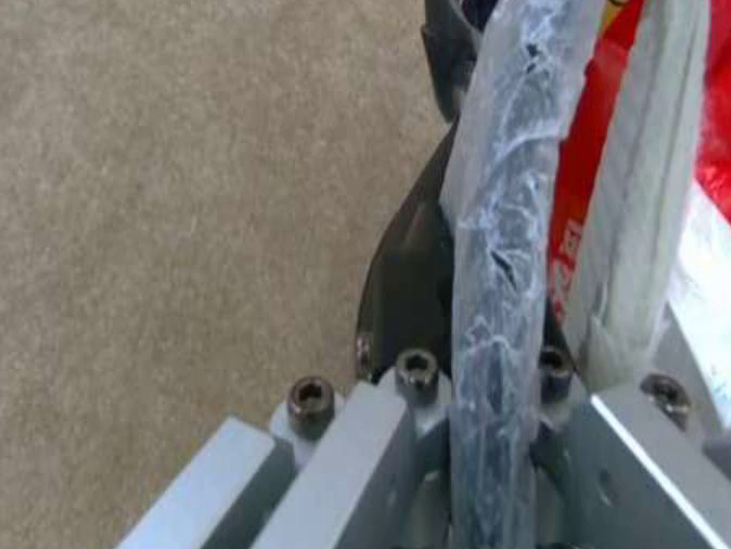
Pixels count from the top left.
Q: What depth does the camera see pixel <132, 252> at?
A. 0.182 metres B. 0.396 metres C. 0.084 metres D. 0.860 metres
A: B
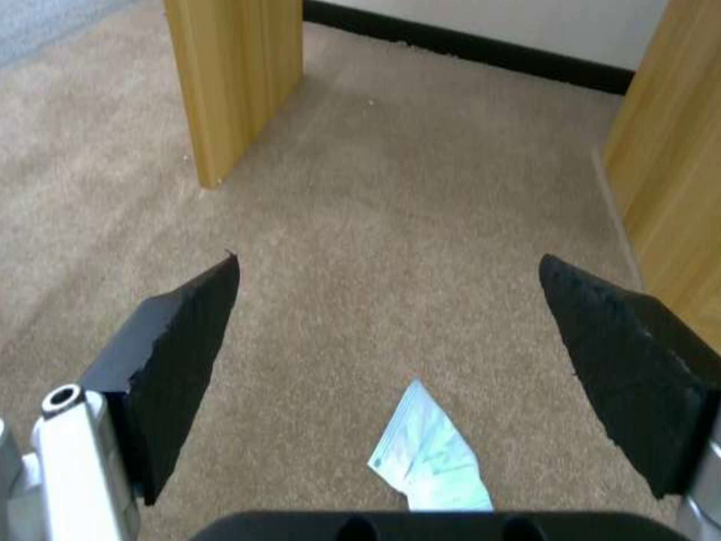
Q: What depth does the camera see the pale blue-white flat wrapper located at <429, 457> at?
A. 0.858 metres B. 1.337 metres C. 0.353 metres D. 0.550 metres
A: C
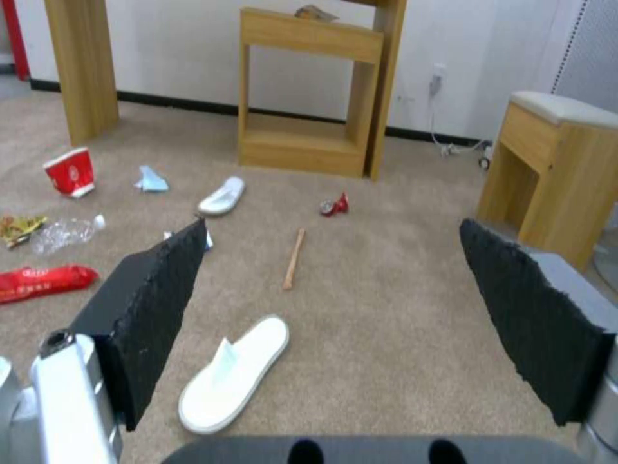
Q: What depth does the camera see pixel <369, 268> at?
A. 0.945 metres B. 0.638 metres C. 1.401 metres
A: A
